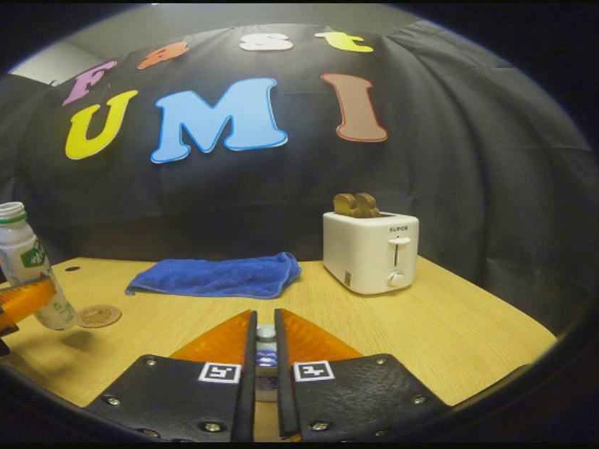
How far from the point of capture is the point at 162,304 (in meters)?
0.323

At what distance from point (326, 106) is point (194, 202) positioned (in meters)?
0.449

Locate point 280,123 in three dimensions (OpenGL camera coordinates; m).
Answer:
(-0.034, 0.286, -0.510)

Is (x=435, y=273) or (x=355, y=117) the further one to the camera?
(x=355, y=117)

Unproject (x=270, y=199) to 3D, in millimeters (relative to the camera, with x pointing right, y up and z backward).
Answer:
(-69, 69, -535)

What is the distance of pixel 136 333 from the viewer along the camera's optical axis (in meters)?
0.220

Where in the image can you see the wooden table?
(437,323)

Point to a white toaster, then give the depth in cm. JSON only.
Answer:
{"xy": [371, 252], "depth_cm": 34.4}

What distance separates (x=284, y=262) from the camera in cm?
45.8

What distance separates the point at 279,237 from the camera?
1.825 ft

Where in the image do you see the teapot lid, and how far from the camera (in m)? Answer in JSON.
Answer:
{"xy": [265, 334], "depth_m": 0.114}

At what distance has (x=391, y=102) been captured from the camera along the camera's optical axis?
0.526 metres

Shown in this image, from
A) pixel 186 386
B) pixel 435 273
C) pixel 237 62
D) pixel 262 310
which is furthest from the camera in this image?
pixel 237 62

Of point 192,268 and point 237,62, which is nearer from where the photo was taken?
point 192,268

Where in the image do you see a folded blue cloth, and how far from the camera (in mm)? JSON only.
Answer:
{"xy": [222, 275], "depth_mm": 408}

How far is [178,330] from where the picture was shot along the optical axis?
0.252 meters

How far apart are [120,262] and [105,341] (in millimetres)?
467

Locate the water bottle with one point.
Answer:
(27, 262)

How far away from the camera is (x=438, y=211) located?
1.710ft

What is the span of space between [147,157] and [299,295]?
550 millimetres

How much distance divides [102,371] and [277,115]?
2.148 feet

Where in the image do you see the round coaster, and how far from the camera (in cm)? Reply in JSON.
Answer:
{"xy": [98, 316], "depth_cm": 23.0}

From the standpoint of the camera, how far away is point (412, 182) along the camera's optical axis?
560 millimetres
